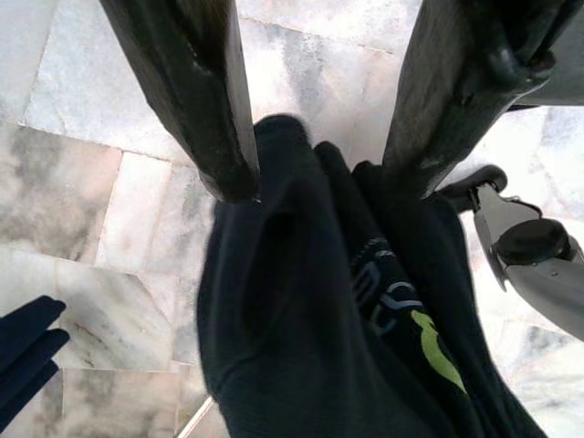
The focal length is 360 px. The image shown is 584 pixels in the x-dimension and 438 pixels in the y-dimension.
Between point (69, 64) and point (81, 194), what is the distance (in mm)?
272

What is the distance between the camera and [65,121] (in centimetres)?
76.6

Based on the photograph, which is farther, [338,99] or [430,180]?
[338,99]

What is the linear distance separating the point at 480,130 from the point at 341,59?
0.71 metres

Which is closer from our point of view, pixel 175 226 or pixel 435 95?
pixel 435 95

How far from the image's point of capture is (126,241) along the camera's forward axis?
849 mm

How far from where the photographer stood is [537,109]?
2.289 ft

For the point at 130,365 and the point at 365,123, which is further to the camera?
the point at 130,365

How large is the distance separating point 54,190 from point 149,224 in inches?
8.84

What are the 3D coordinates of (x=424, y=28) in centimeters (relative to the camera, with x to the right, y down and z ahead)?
(2.5, -3.6, 6.7)

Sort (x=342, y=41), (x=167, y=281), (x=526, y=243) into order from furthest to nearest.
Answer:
(x=167, y=281) → (x=342, y=41) → (x=526, y=243)

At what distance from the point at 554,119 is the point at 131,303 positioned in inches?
39.95

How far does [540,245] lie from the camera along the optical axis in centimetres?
41.8

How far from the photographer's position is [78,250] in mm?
864

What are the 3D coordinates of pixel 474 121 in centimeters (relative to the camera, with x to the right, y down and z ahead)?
(3.3, -1.9, 6.5)

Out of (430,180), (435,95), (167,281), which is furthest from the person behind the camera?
(167,281)

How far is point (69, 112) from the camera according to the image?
760 mm

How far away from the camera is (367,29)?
0.69m

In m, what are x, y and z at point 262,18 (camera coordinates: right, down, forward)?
(-0.056, -0.388, 0.681)

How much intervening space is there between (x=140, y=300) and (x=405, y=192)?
924 millimetres

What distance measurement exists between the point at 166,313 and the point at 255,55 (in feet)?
2.09

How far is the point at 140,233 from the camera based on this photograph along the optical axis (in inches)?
33.03

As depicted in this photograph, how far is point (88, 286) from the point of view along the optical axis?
898 mm
